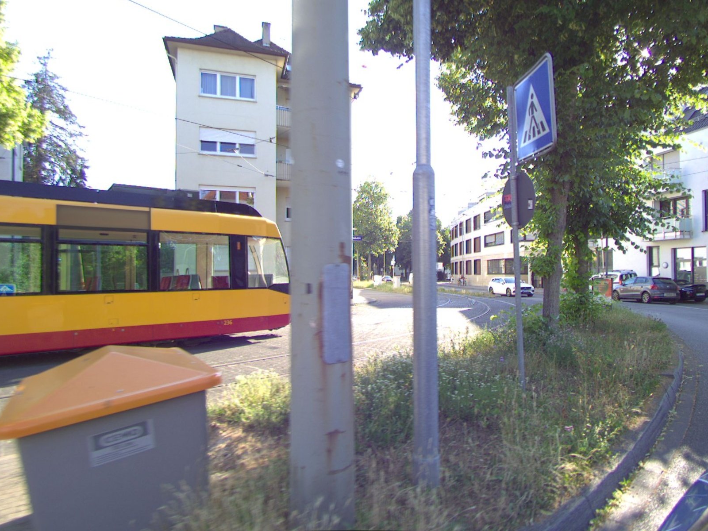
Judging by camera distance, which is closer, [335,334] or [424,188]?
[424,188]

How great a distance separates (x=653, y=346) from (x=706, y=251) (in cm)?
2898

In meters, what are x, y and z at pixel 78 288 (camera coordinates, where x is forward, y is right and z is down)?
(8.45, -5.25, 0.43)

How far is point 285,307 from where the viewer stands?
11.4 meters

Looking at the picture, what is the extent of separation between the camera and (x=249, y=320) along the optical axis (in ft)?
34.8

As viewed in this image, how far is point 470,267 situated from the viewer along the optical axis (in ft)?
213

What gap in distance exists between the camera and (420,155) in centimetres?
282

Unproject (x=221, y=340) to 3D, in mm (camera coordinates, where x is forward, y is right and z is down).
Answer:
(10971, -3272, 1781)

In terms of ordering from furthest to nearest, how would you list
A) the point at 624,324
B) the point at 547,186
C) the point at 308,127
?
1. the point at 624,324
2. the point at 547,186
3. the point at 308,127

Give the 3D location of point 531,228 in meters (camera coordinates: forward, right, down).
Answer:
(7.50, 3.05, -0.62)

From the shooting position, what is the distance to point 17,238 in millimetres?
7954

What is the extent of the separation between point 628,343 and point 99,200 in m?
10.4

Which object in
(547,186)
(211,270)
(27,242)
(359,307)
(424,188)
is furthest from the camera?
(359,307)

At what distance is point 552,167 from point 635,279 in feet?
71.0

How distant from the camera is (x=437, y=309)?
63.8ft

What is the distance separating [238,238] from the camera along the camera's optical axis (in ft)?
34.7

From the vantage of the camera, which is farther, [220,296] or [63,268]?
[220,296]

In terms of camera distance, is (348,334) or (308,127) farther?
(348,334)

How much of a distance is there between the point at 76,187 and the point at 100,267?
1.61 m

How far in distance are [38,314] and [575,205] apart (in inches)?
470

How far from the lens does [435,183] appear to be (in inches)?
113

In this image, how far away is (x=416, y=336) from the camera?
1129 centimetres

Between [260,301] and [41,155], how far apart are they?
40.0 meters
